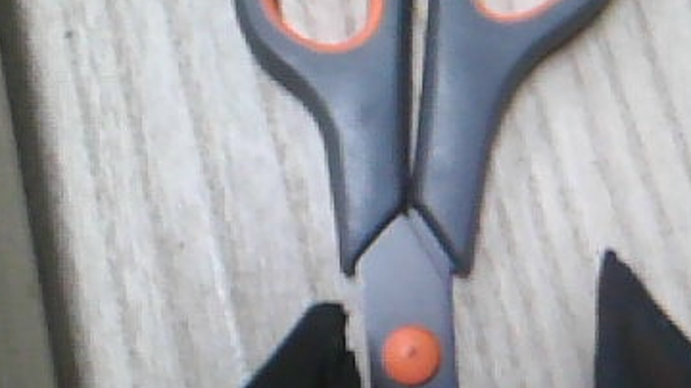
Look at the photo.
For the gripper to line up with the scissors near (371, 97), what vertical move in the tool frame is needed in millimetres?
12 millimetres up
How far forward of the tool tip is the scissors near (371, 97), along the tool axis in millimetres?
65 millimetres
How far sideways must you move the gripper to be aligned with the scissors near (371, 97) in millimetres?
21 millimetres left
